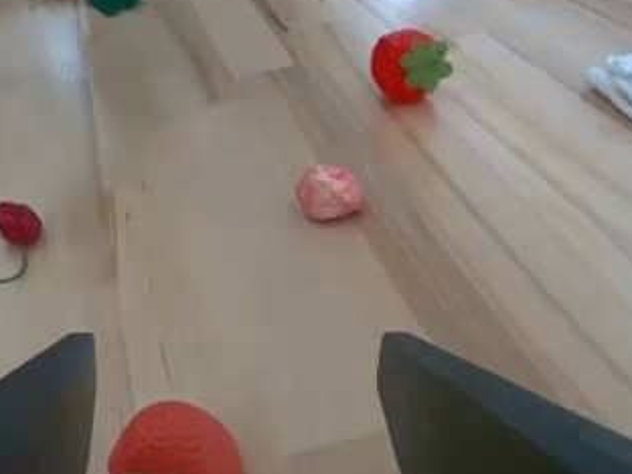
Q: When you look at this picture and think about how far things are from the camera, which would you say is nearer, pixel [487, 398] or the red fruit at pixel [175, 460]?
A: pixel [487, 398]
Q: What's the depth of pixel [128, 71] in this frame? Use centimetres.
A: 44.3
Q: Work out how far the red fruit at pixel [175, 460] is from pixel [416, 240]. Use centimetres.
A: 15.1
Q: the depth at pixel [369, 203]? Use centimetres.
A: 31.6
Q: At what distance from the camera does pixel [128, 317] appear? Use centimetres.
A: 26.6
Q: Pixel [416, 240] or pixel [288, 400]: which one is nearer the camera?
A: pixel [288, 400]
Q: Compute the depth of pixel [223, 169] in camera coordinates. Use centimetres.
A: 34.6
Q: How far would I have to move to get from pixel [128, 317] to pixel [487, 398] in a straight line? Use centimetres.
A: 20.7
